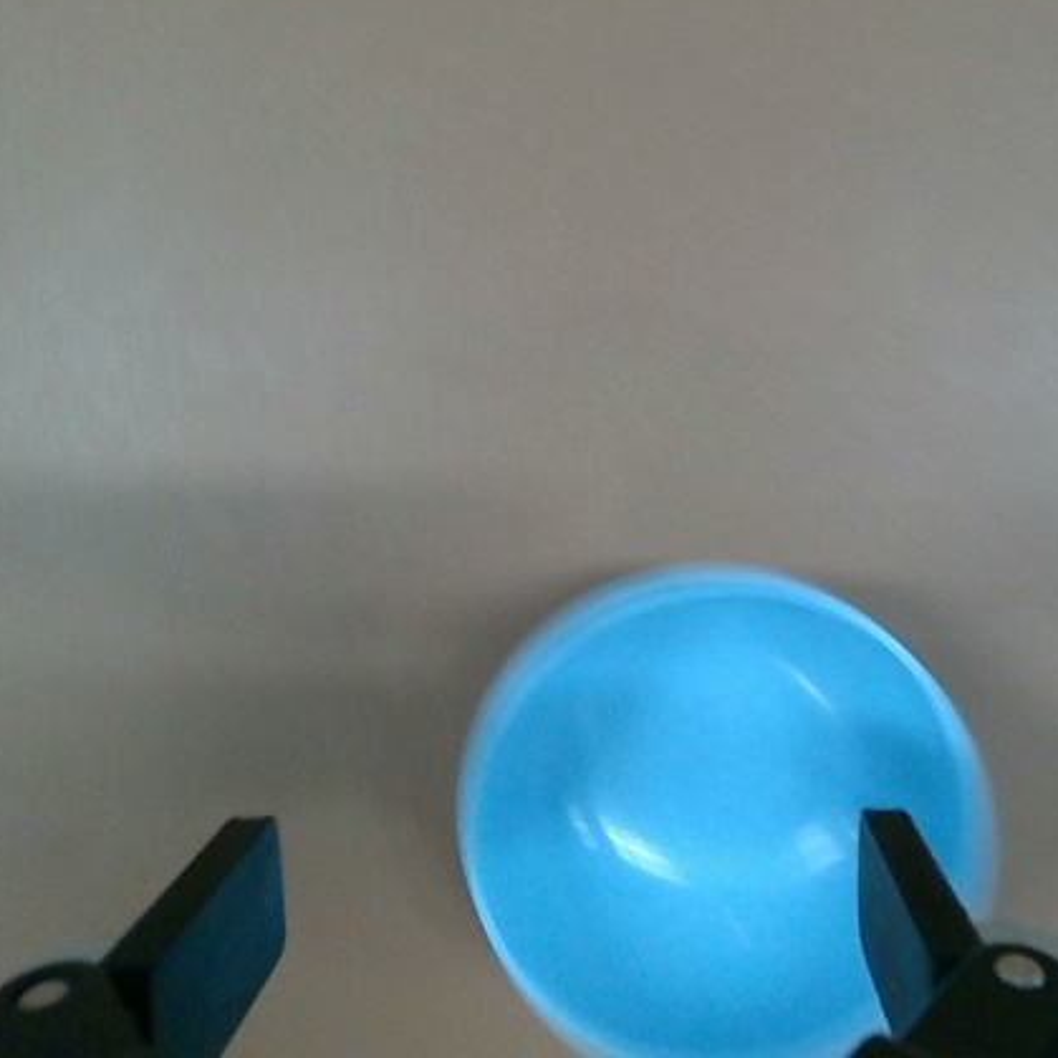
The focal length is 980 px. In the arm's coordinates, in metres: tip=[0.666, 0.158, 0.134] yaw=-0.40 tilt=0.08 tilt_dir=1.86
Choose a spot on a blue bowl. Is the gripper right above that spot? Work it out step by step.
Blue bowl: pixel (683, 748)
Spot straight below the gripper: (625, 663)
Error right in the picture ≈ 0.016 m
Error up in the picture ≈ -0.030 m
Picture right, in the arm's axes = (cos(yaw), sin(yaw)) = (cos(-0.40), sin(-0.40)) = (0.921, -0.389)
Picture up, in the arm's axes = (-sin(yaw), cos(yaw)) = (0.389, 0.921)
Move = error right * picture right + error up * picture up = 0.016 * (0.921, -0.389) + (-0.030) * (0.389, 0.921) = (0.003, -0.034) m
Target = tip + move = (0.666, 0.158) + (0.003, -0.034) = (0.669, 0.124) m
Distance to move = sqrt(0.003^2 + (-0.034)^2) = 0.034 m
Lined up (within 0.02 m)? 0.034 >= 0.02, so no
